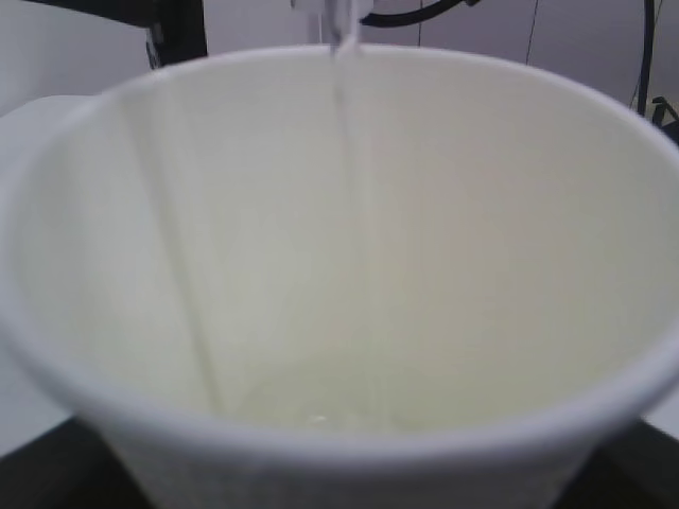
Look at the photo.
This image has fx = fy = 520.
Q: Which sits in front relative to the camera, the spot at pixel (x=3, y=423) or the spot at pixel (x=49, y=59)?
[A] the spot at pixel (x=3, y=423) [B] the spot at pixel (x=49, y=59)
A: A
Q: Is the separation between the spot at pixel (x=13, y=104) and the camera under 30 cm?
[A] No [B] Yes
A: A
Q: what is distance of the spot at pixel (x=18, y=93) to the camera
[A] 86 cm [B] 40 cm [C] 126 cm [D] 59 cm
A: D
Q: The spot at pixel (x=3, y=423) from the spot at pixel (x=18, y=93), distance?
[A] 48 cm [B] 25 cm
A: A
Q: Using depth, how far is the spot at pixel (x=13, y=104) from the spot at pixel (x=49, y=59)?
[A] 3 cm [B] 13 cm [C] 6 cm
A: C
